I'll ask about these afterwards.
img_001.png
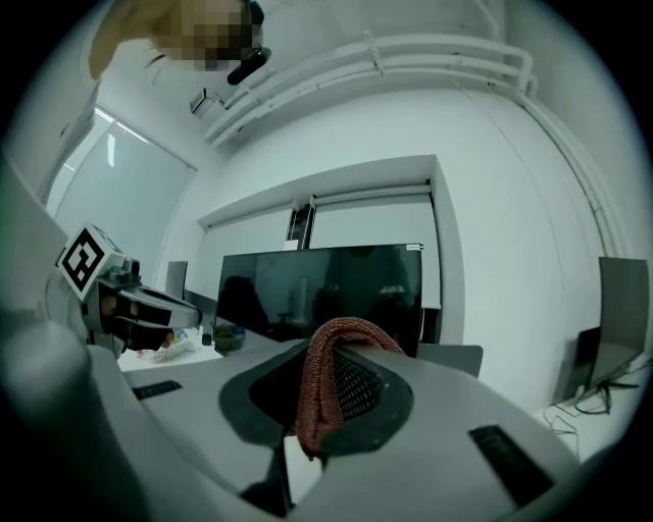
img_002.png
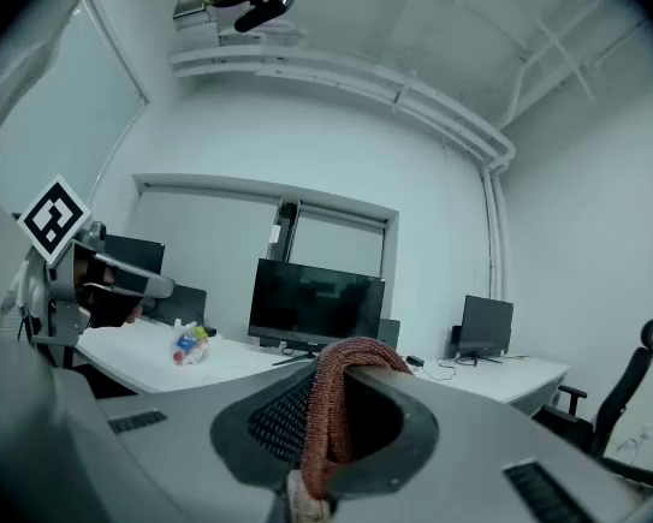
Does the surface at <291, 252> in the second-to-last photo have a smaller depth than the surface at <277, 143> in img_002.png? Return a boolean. true
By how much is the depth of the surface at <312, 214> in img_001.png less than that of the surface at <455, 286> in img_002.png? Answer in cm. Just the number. 27.1
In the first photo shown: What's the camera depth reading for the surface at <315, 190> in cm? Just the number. 91.5
